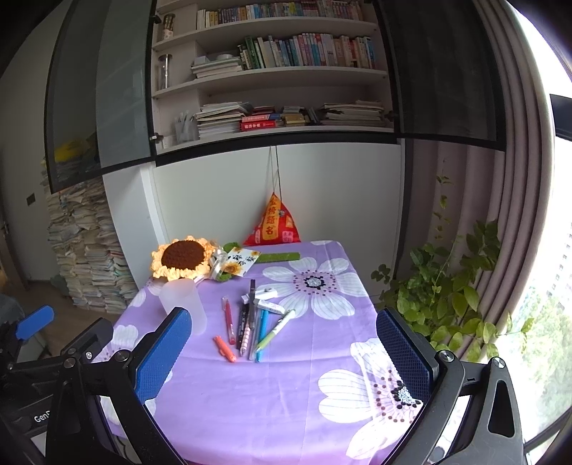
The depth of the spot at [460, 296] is 48 centimetres.
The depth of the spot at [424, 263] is 55 centimetres.
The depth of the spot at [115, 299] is 108 centimetres.
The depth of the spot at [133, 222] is 79 centimetres.
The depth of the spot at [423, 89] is 54 centimetres.
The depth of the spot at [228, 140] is 76 centimetres.
